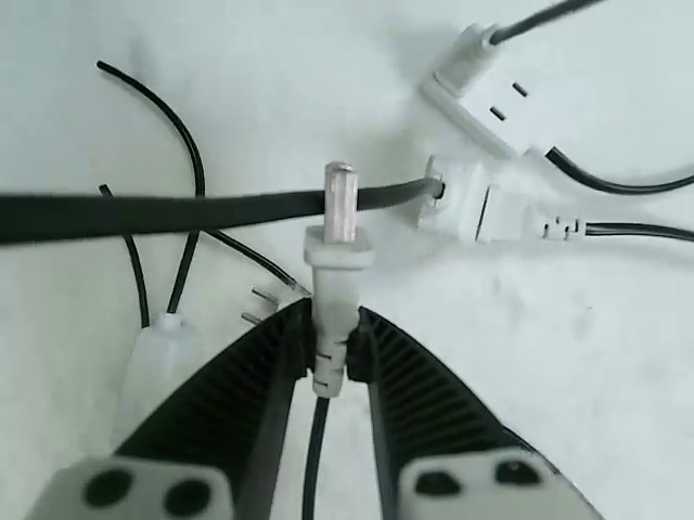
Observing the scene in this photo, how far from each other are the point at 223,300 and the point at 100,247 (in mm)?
63

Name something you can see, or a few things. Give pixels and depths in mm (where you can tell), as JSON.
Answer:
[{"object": "white two-prong plug", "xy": [334, 284], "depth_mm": 121}, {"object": "free white socket", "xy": [493, 92], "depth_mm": 188}, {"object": "black cord", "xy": [163, 208]}]

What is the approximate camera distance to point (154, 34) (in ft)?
0.707

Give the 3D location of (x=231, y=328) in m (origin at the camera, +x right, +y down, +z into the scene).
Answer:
(-0.051, 0.036, 0.229)

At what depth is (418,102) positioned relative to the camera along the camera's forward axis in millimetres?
209

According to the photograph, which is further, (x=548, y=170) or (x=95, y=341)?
(x=95, y=341)

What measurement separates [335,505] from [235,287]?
0.374 feet

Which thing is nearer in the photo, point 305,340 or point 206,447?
point 206,447

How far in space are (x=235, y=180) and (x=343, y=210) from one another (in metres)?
0.117

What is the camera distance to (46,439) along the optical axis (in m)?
0.251

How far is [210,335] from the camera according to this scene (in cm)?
22.8

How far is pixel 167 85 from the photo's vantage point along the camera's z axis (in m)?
0.218

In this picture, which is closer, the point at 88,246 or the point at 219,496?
the point at 219,496

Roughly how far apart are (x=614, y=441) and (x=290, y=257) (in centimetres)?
16.4

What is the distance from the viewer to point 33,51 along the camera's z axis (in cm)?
22.2

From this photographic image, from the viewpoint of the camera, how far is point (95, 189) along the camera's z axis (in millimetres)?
227

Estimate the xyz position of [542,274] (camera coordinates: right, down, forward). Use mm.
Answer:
(86, 10, 211)

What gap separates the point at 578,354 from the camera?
0.213m
